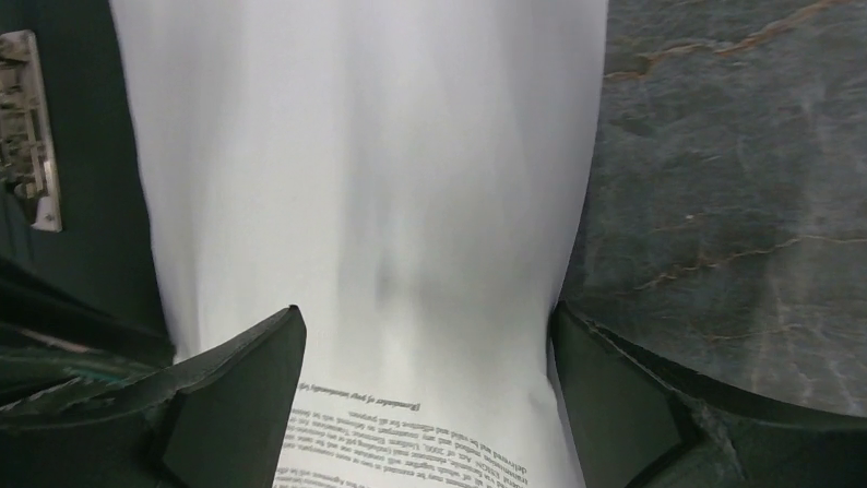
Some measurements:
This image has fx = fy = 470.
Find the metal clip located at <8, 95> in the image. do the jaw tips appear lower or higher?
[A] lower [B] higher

[A] lower

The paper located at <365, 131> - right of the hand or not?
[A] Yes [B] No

[B] No

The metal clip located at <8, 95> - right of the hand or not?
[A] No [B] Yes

[A] No

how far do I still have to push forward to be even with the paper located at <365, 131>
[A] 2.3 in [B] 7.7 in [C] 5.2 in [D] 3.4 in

[A] 2.3 in

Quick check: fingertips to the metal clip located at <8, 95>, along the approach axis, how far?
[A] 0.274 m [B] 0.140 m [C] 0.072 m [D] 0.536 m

[B] 0.140 m

